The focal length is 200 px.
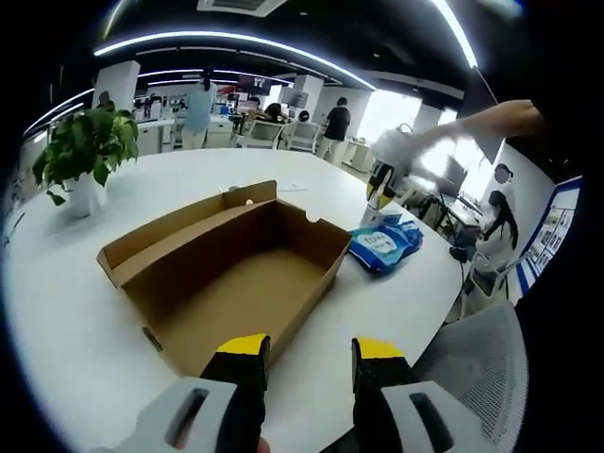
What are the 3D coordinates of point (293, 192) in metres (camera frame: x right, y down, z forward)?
(-0.055, -0.172, 0.622)

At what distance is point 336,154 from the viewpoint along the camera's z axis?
334.9 cm

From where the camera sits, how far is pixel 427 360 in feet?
0.863

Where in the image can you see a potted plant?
(85, 150)

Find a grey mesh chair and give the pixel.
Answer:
(472,363)

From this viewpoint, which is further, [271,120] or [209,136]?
[209,136]

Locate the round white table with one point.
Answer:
(56, 321)

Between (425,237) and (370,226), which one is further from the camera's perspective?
(425,237)

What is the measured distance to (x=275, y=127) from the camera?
2.120 m

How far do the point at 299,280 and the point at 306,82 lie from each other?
5.815 m

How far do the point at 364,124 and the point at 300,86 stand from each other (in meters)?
2.095

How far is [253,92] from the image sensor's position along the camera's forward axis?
225.3 cm

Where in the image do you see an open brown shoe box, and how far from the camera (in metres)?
[226, 273], 0.294 metres

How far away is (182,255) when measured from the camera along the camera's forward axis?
0.699 feet

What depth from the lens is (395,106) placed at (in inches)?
142.08

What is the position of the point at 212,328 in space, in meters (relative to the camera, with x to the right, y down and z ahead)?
(-0.126, 0.107, 0.217)

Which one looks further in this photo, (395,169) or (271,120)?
(271,120)

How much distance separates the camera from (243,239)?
31.6 centimetres

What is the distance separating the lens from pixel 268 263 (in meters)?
0.339

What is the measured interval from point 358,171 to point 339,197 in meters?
4.084

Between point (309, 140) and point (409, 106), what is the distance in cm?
283.4
